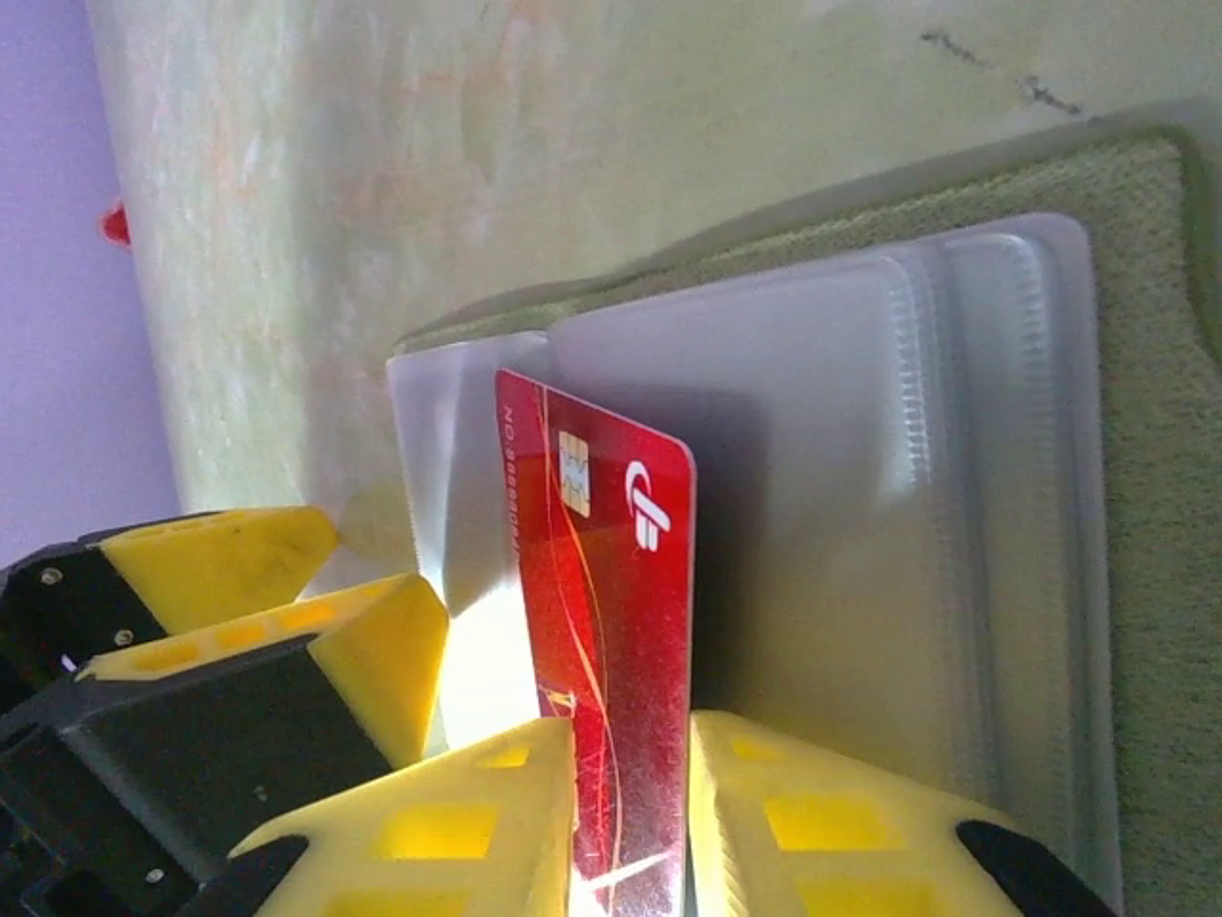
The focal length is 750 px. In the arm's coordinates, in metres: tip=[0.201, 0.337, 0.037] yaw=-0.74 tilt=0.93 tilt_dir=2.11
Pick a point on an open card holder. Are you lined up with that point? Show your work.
Open card holder: at (858, 476)
Spot straight below the gripper: (660, 736)
Offset right in the picture ≈ 0.016 m
Offset up in the picture ≈ 0.035 m
Picture right, in the arm's axes = (cos(yaw), sin(yaw)) = (cos(-0.74), sin(-0.74)) = (0.738, -0.674)
Picture up, in the arm's axes = (-sin(yaw), cos(yaw)) = (0.674, 0.738)
Move = offset right × picture right + offset up × picture up = 0.016 × (0.738, -0.674) + 0.035 × (0.674, 0.738) = (0.035, 0.015) m
Goal = tip + move = (0.201, 0.337) + (0.035, 0.015) = (0.236, 0.352) m
Length of the move = √(0.035² + 0.015²) = 0.038 m
Lined up (within 0.02 m)? 0.038 ≥ 0.02, so no
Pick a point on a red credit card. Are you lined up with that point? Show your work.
Red credit card: at (604, 652)
Spot straight below the gripper: (660, 736)
Offset right in the picture ≈ -0.013 m
Offset up in the picture ≈ 0.007 m
Picture right, in the arm's axes = (cos(yaw), sin(yaw)) = (cos(-0.74), sin(-0.74)) = (0.738, -0.674)
Picture up, in the arm's axes = (-sin(yaw), cos(yaw)) = (0.674, 0.738)
Move = offset right × picture right + offset up × picture up = -0.013 × (0.738, -0.674) + 0.007 × (0.674, 0.738) = (-0.005, 0.014) m
Goal = tip + move = (0.201, 0.337) + (-0.005, 0.014) = (0.196, 0.351) m
Length of the move = √((-0.005)² + 0.014²) = 0.015 m
Lined up (within 0.02 m)? 0.015 < 0.02, so yes
